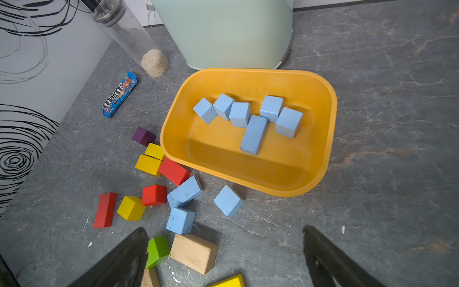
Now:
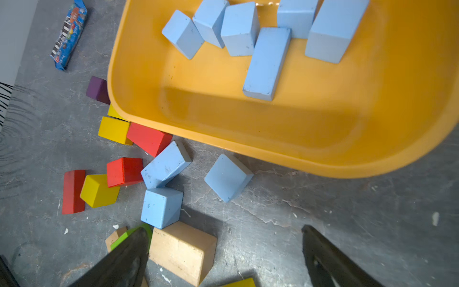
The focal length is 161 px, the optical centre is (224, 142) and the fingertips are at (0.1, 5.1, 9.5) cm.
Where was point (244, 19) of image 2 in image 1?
[242, 110]
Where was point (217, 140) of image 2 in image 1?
[226, 175]
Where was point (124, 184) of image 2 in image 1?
[152, 204]
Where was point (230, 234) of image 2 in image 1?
[227, 242]
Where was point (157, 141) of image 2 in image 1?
[181, 175]
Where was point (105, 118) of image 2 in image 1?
[142, 155]
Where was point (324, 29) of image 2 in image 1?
[282, 123]
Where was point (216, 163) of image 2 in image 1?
[221, 192]
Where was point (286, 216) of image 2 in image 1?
[264, 229]
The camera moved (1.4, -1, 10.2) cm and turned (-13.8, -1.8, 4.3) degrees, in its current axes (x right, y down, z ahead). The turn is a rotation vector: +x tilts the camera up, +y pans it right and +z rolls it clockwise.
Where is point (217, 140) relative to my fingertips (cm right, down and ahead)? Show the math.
In image 1: (226, 175)
Lens distortion: small, but non-square pixels can throw off triangulation
Depth by eye ~ 10.7 cm
Right of the camera = (x - centre x) * depth / focal length = (217 - 224) * 10.7 / 161 = -0.5 cm
Down from the camera = (y - centre y) * depth / focal length = (140 - 142) * 10.7 / 161 = -0.1 cm
From the fingertips = (right, down, depth) - fingertips = (-0.5, -0.1, 10.7) - (0.1, 5.1, 9.5) = (-0.6, -5.2, 1.2) cm
Between the fingers? no
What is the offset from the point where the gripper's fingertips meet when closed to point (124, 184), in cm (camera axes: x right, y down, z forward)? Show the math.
In image 1: (152, 204)
Lens distortion: small
Without the rotation = (152, 204) rotated by (13.8, 1.8, -4.3) degrees = (165, 167)
Parallax in x = 165 - 124 = 41 px
Pixels from centre = 165 - 224 = -59 px
Depth = (focal length * move right - pixels from centre * move ahead) / parallax = (161 * 1.4 - (-59) * 10.2) / 41 = (225.4 - (-601.8)) / 41 = 827.2 / 41 = 20.2 cm
Right of the camera ~ -12.6 cm
Down from the camera ~ 4.9 cm
From the fingertips = (right, down, depth) - fingertips = (-12.6, 4.9, 20.2) - (0.1, 5.1, 9.5) = (-12.7, -0.2, 10.7) cm
Between the fingers? no
